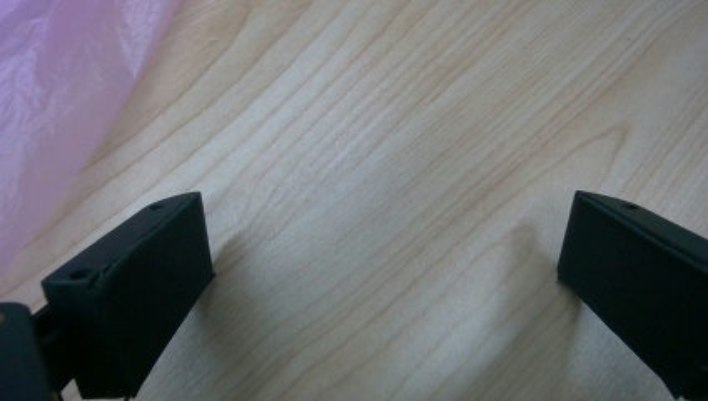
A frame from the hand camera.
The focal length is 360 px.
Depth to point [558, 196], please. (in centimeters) Point [558, 196] sits about 10.5 centimeters away.
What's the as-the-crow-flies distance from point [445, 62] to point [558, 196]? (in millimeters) About 58 millimeters, straight-line.
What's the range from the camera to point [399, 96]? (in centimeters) Roughly 12.0 centimeters.
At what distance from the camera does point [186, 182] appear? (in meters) 0.108 meters from the camera.
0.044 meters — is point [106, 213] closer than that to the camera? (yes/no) no
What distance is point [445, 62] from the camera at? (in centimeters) 12.6 centimeters or so.
